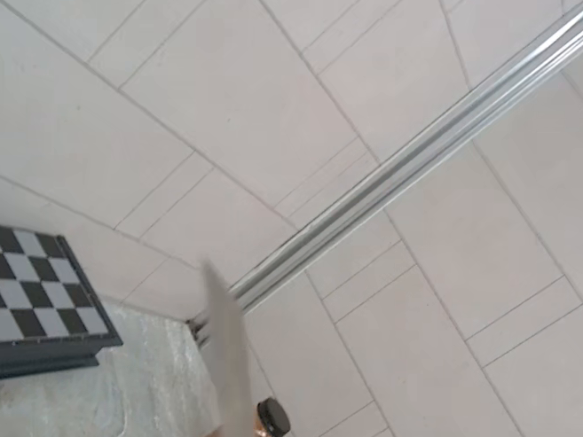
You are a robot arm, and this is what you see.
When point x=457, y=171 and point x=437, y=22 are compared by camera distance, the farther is point x=457, y=171.
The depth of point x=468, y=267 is 74.4 centimeters.
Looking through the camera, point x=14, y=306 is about 48.6 centimeters away.
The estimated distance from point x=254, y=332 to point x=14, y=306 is 41.1 centimeters.
